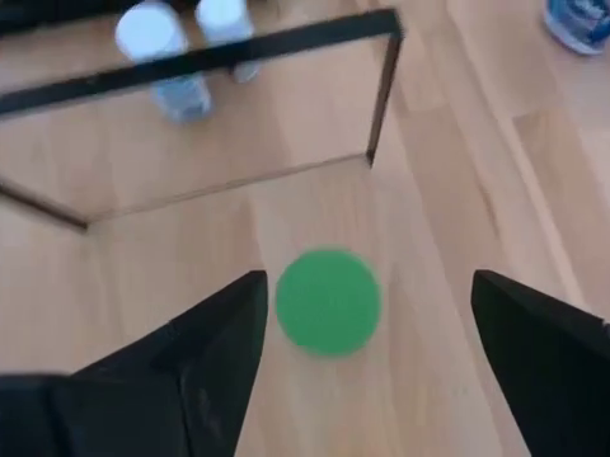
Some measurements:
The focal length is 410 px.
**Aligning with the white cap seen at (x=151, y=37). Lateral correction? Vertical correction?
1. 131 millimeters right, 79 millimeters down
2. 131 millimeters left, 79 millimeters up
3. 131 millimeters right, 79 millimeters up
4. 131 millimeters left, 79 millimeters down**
2

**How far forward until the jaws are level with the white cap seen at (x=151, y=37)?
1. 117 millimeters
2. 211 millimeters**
2

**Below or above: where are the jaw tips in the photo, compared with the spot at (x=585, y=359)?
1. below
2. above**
2

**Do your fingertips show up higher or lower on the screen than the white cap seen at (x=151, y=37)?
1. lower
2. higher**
1

